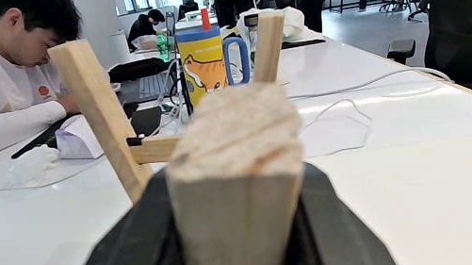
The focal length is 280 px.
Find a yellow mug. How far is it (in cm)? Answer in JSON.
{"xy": [203, 50], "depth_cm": 50.0}
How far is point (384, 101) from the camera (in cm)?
60.8
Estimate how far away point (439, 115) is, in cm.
51.5
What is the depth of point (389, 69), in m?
0.79
